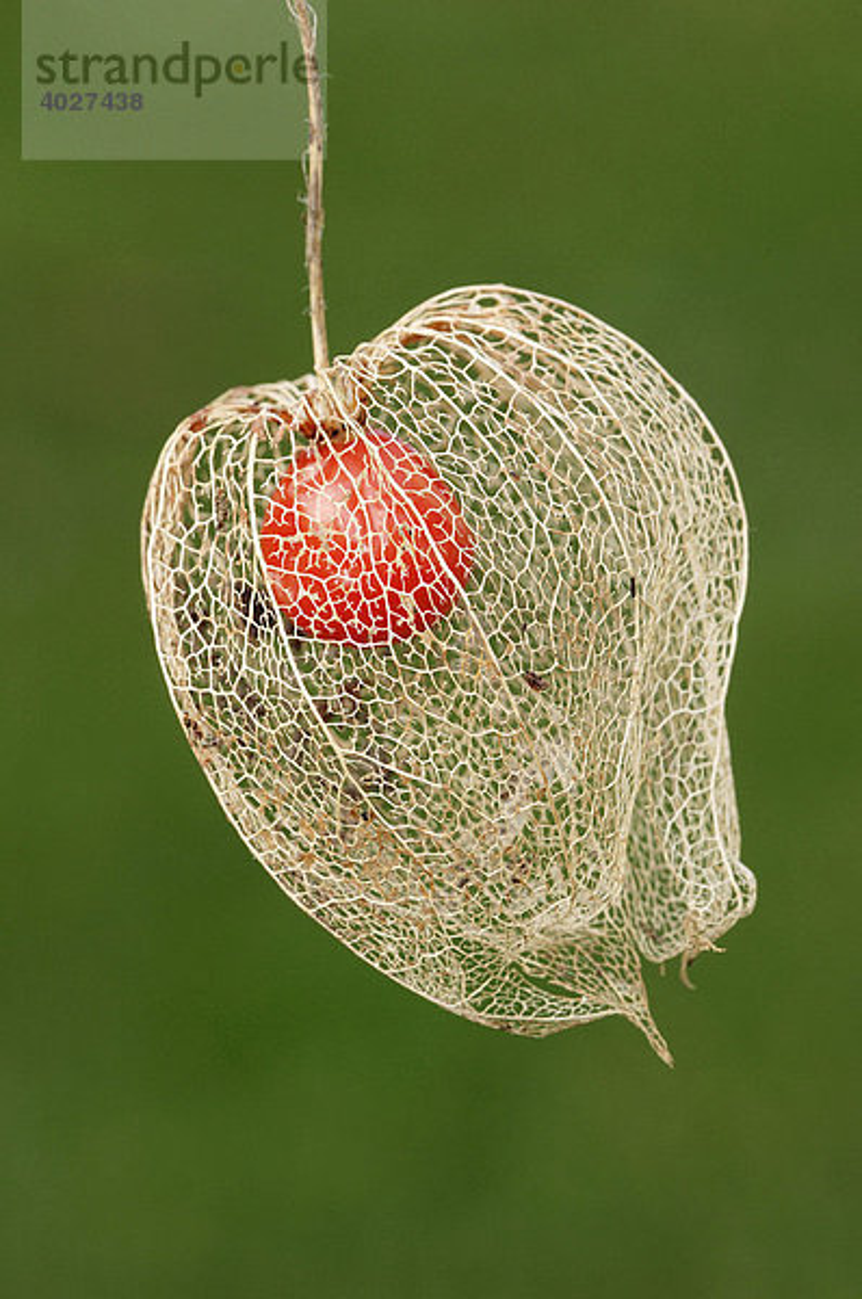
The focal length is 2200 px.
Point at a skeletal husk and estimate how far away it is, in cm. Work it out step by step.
Position in the image: (488, 709)
Edge pixels: (410, 312), (553, 1027)
Apparent size = sqrt((553 - 410)^2 + (1027 - 312)^2) = 729 px
True size ≈ 4.8 cm
Depth = focal length * true size / apparent size = 2200 * 4.8 / 729 = 14.5 cm
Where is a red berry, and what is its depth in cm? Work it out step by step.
Position in the image: (364, 542)
Edge pixels: (321, 442), (406, 637)
Apparent size = sqrt((406 - 321)^2 + (637 - 442)^2) = 213 px
True size ≈ 1.3 cm
Depth = focal length * true size / apparent size = 2200 * 1.3 / 213 = 13.4 cm
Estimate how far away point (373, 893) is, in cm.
14.9
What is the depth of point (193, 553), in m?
0.144
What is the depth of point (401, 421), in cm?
14.6
